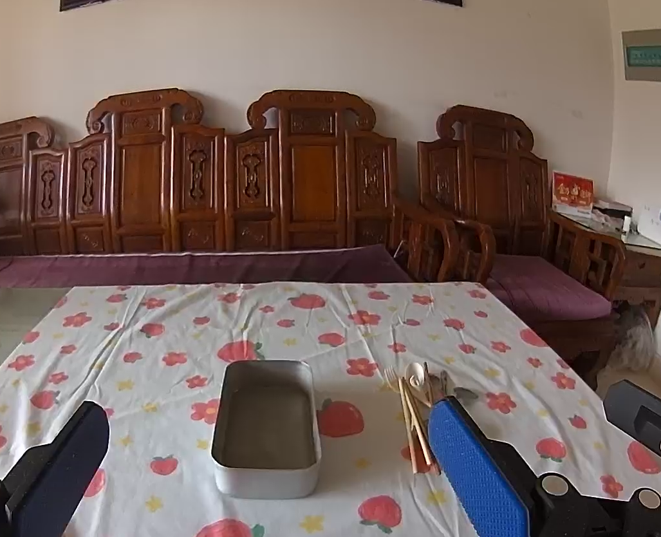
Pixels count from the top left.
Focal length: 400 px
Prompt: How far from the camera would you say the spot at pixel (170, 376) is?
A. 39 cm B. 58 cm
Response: B

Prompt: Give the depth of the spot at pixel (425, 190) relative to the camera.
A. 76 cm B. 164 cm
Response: B

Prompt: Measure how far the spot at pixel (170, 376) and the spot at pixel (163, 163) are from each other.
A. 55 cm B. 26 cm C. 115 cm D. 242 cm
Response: C

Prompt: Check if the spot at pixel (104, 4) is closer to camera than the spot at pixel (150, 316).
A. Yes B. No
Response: B

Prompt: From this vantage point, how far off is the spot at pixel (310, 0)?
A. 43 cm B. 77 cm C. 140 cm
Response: C

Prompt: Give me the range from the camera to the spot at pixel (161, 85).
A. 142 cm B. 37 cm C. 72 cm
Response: A

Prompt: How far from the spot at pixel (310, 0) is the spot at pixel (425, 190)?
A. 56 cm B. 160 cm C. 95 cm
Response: C

